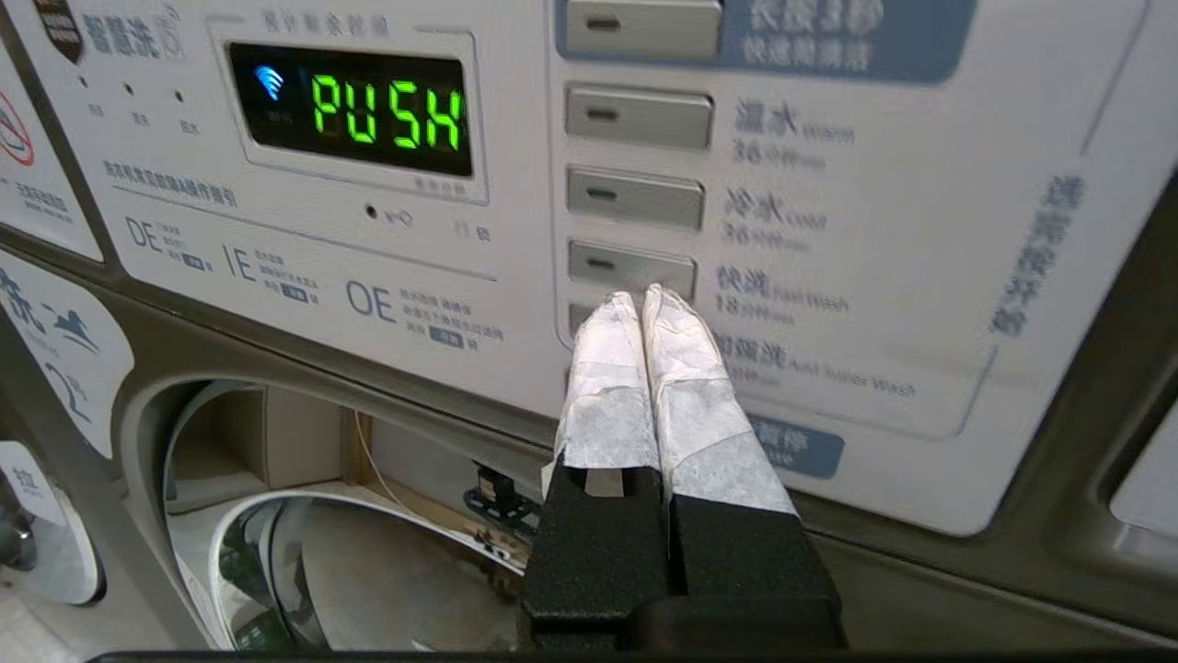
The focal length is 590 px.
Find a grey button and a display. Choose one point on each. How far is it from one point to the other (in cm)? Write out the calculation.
Grey button: at (631, 196), depth ≈ 12.9 cm
Display: at (370, 107), depth ≈ 14.5 cm
Offset in the image plane ≈ 6.8 cm
Depth offset = 14.5 - 12.9 = 1.6 cm
Straight-line distance = sqrt(offset in the image plane^2 + depth offset^2) = sqrt(6.8^2 + 1.6^2) = 7.0 cm
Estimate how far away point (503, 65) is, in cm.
12.6
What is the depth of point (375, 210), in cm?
16.0
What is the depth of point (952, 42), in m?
0.10
